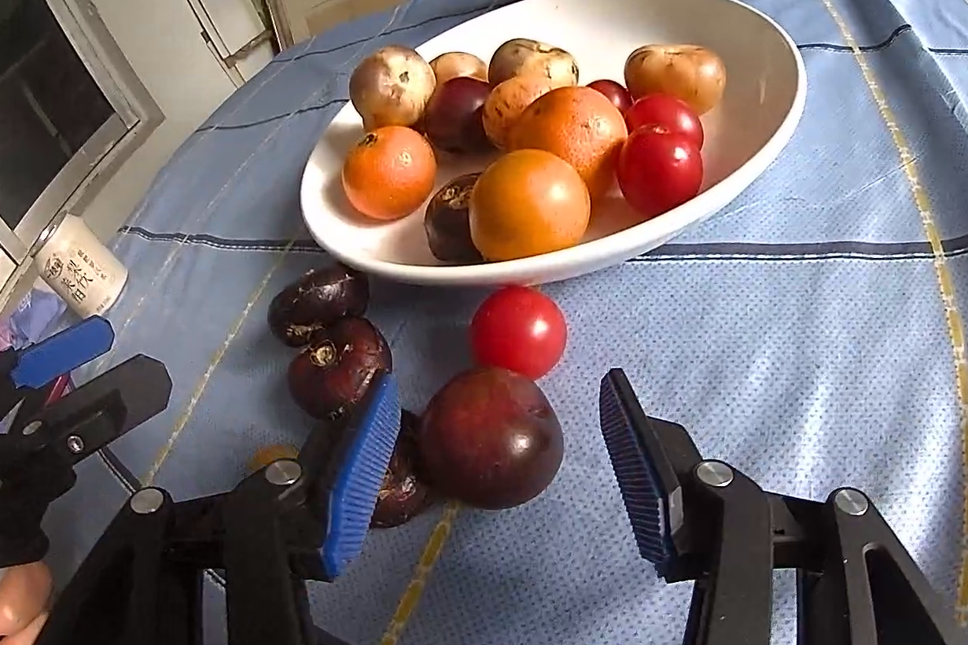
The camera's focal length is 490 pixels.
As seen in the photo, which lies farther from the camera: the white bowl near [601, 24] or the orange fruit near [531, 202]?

The white bowl is more distant.

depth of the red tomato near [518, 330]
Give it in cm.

Estimated at 14.2 cm.

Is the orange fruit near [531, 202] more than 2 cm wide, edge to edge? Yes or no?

yes

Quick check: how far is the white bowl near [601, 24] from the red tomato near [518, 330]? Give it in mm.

~237 mm

